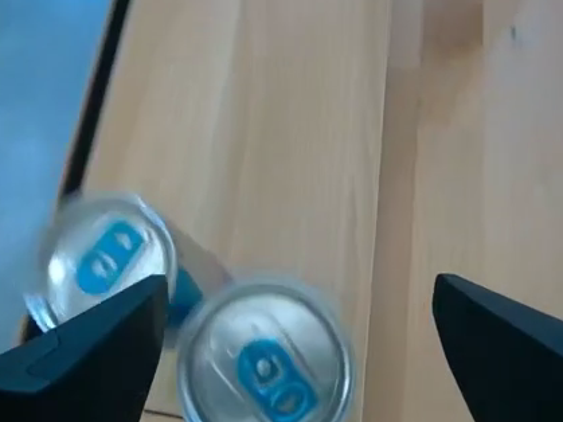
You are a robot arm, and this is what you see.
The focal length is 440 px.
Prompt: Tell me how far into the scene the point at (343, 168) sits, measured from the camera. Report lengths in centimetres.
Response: 28.2

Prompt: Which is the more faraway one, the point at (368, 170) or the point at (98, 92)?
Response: point at (98, 92)

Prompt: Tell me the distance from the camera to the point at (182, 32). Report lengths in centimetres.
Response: 32.1

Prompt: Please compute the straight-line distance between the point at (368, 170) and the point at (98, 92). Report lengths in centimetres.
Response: 21.4

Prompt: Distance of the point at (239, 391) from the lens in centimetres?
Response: 11.8

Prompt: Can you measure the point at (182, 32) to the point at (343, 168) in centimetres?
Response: 16.0

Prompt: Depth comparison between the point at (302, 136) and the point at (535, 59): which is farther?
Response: point at (535, 59)

